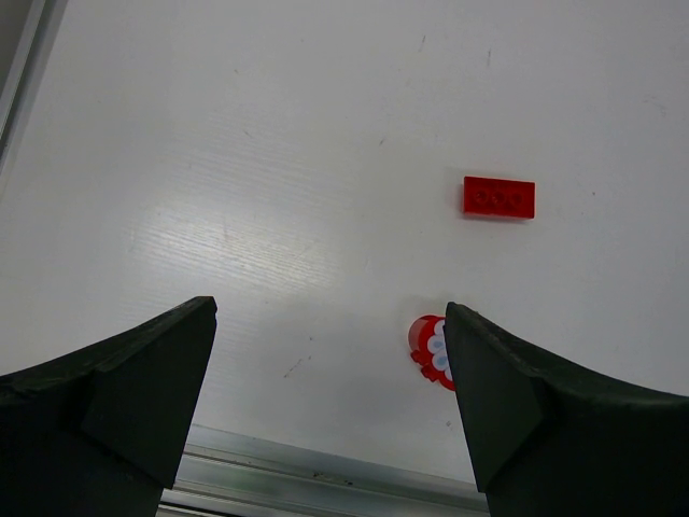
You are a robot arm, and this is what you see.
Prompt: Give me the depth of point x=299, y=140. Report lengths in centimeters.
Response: It's roughly 36.6 cm from the lens.

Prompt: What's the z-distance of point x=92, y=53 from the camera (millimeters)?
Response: Maybe 353 mm.

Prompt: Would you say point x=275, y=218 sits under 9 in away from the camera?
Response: no

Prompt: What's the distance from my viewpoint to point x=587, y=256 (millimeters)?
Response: It's about 387 mm away.

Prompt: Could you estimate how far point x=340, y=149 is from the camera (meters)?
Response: 0.369 m, roughly.

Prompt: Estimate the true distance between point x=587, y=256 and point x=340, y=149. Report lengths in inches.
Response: My estimate is 9.7 in.

